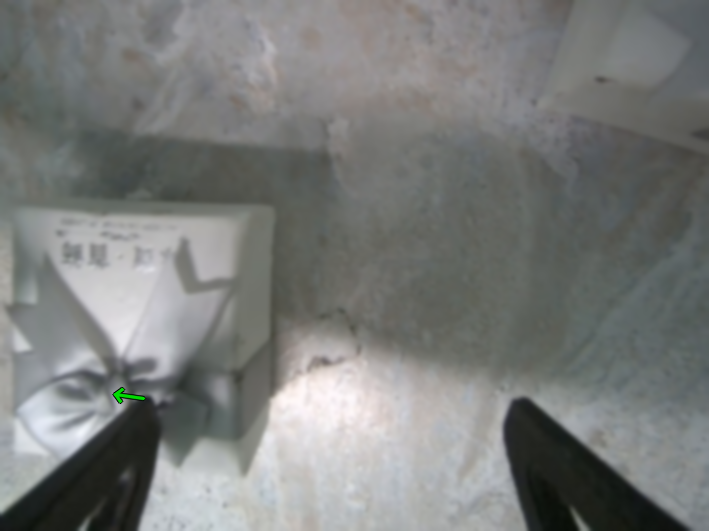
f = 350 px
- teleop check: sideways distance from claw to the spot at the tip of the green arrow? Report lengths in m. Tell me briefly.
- Looks like 0.064 m left.
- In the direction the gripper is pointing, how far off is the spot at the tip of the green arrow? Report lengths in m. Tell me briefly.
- About 0.009 m, forward only.
